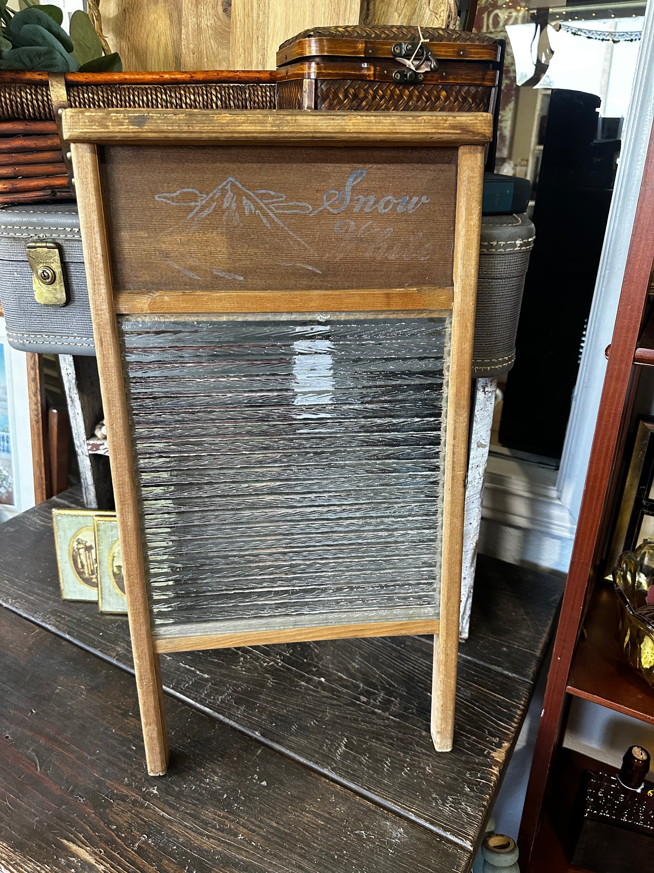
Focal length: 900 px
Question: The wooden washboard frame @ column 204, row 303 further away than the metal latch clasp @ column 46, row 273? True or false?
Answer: false

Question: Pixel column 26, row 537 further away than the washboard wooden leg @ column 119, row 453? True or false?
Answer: true

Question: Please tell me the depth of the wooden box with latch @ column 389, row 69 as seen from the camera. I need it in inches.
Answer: 32.2 inches

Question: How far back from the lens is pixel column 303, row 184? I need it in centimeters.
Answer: 71.4 centimeters

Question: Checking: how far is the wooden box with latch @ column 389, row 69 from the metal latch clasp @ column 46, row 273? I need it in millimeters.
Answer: 389 millimeters

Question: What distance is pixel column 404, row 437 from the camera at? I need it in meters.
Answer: 0.804 meters

